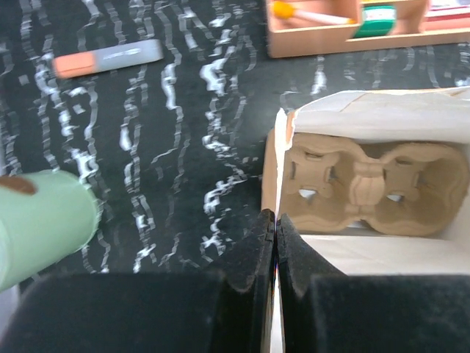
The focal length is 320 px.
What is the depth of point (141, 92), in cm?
37.5
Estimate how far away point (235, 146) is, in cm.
38.6
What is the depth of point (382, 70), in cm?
38.2
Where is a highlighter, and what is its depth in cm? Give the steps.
Location: (124, 55)
Opposite edges: (55, 69), (160, 49)
Apparent size = √((160 - 55)² + (69 - 49)²) = 107 px
Actual size ≈ 12.0 cm
Distance from the camera = focal length × actual size / apparent size = 320 × 12.0 / 107 = 35.9 cm
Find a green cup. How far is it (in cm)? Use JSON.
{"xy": [35, 209], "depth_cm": 29.6}
